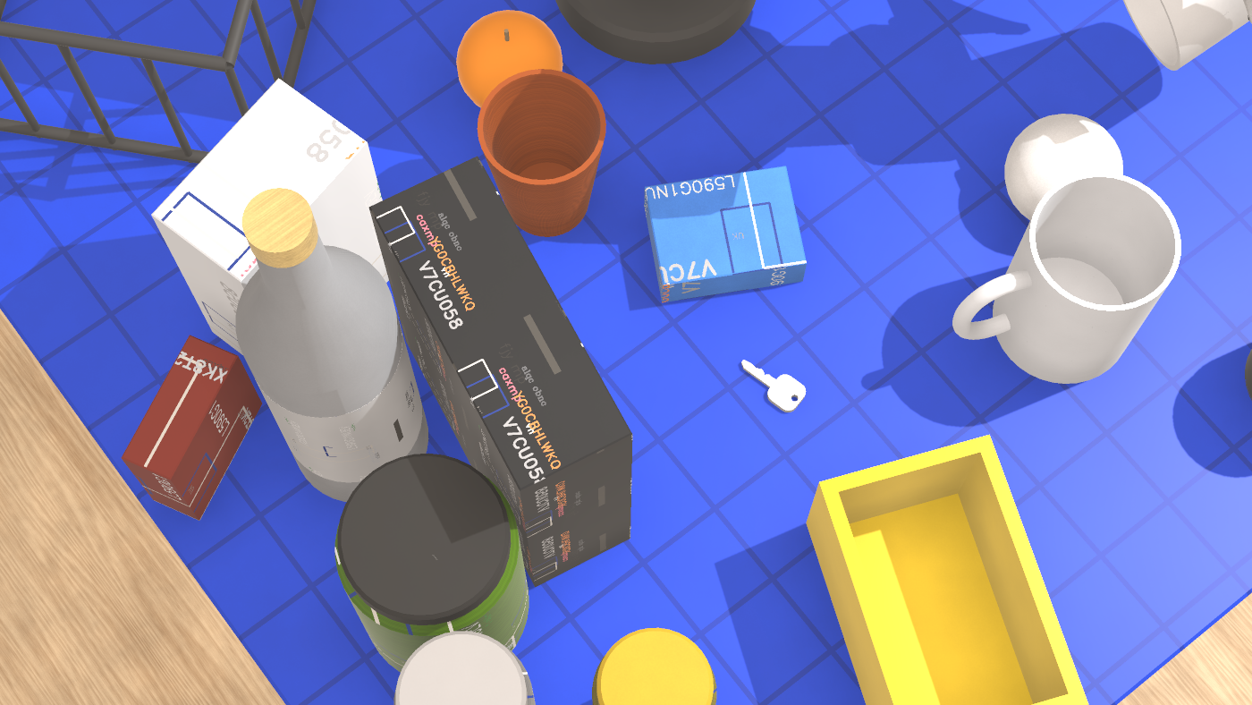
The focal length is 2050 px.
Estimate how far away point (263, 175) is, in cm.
102.5
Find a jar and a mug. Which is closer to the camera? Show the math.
Jar: pixel (431, 556), depth ~ 97.7 cm
Mug: pixel (1091, 260), depth ~ 117.9 cm
Depths: 97.7 < 117.9
Closer to the camera: jar
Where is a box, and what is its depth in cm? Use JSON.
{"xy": [508, 367], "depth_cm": 96.6}
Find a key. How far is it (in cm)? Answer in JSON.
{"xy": [779, 387], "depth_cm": 115.8}
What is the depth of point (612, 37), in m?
1.209
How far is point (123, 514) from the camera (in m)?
2.079
